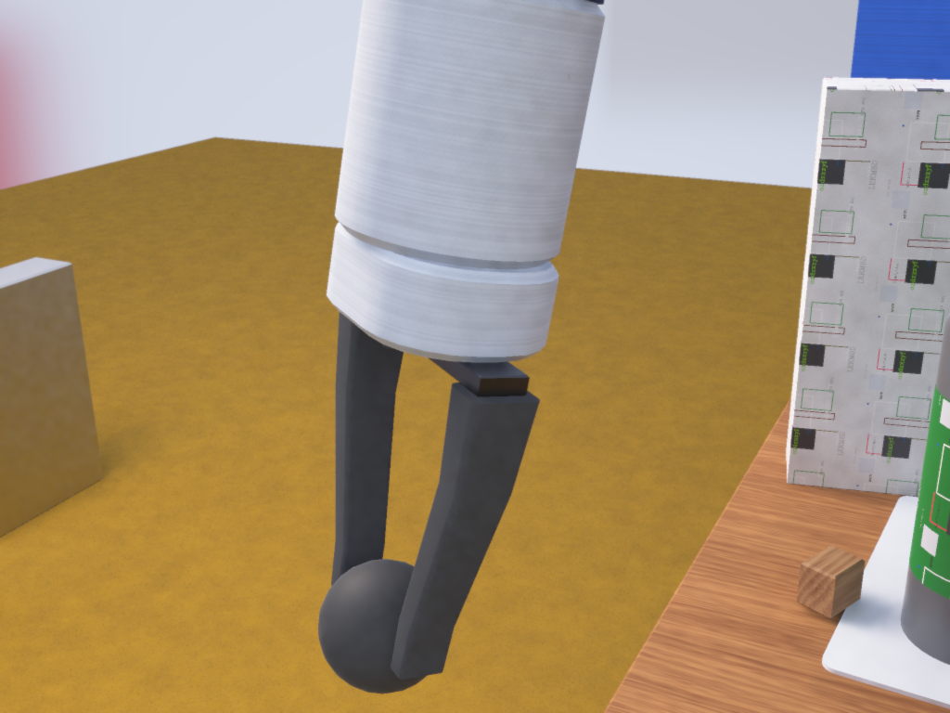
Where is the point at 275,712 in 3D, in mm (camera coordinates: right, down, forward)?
(-302, 537, 1669)

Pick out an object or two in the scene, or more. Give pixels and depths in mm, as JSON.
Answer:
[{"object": "block", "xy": [830, 581], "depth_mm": 645}]

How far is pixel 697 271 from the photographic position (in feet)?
12.51

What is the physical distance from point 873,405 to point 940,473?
197mm

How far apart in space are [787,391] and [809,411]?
209.3cm

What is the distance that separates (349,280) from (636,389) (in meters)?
2.56

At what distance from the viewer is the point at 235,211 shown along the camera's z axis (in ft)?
15.49

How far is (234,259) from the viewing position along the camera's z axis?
4.01 meters

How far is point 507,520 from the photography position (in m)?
2.21

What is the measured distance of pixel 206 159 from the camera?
583.1 cm

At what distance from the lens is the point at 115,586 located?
6.559 feet

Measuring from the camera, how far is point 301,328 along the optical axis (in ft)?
10.84

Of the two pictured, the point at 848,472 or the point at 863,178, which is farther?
the point at 848,472

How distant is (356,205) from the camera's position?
0.985ft

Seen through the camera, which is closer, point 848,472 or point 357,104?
point 357,104

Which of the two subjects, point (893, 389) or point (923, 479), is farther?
point (893, 389)

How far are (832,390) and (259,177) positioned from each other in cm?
484.7

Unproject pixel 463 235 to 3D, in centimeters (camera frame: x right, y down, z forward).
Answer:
(-0.3, -3.2, 29.0)
